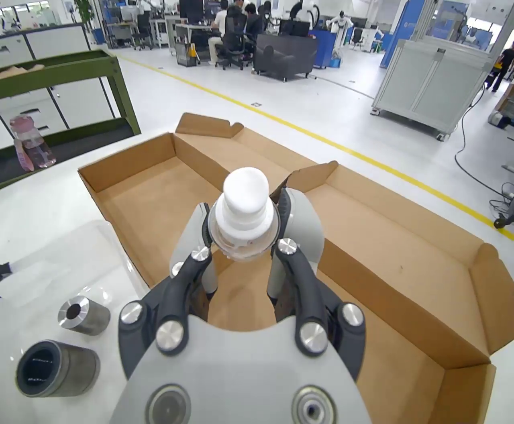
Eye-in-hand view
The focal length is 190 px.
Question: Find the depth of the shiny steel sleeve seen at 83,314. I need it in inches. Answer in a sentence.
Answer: The shiny steel sleeve seen at 83,314 has a depth from the camera of 8.5 in.

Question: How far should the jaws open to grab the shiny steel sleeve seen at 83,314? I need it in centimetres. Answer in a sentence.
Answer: Side to side, the width of the shiny steel sleeve seen at 83,314 is about 4.0 cm.

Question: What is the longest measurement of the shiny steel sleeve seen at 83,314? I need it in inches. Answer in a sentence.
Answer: Measured end to end, the shiny steel sleeve seen at 83,314 is approximately 2.4 in.

